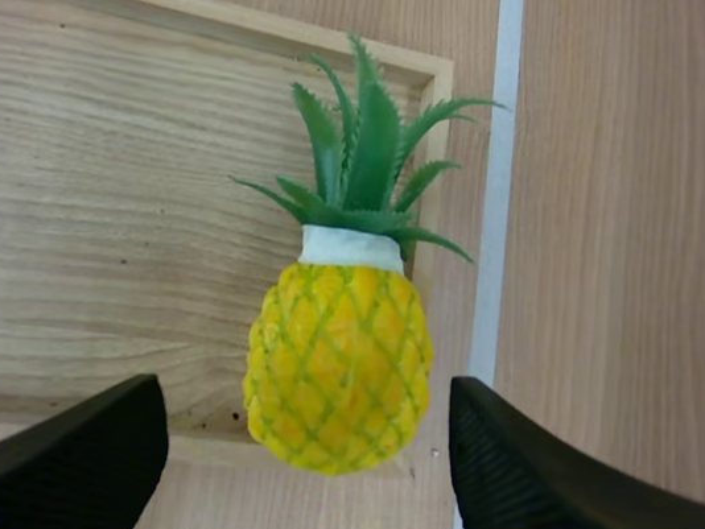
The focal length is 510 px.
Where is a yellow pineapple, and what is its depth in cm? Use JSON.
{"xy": [338, 362], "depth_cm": 14.0}
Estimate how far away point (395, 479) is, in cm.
20.6
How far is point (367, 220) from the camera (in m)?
0.15
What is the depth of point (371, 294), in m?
0.15
